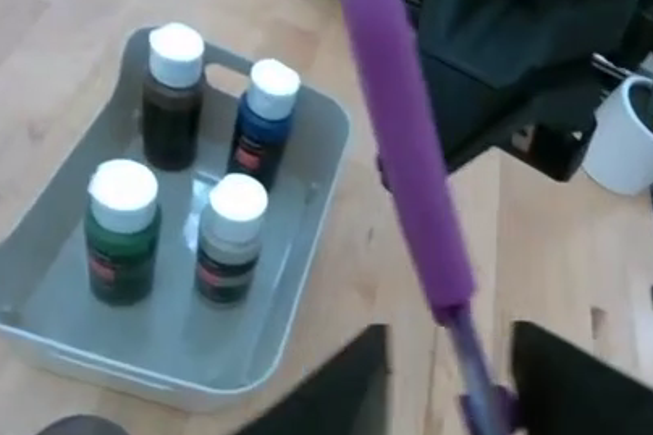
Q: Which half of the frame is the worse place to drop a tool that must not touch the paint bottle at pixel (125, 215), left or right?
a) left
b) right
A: a
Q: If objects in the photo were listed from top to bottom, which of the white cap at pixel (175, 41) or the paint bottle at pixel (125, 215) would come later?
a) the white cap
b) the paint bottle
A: b
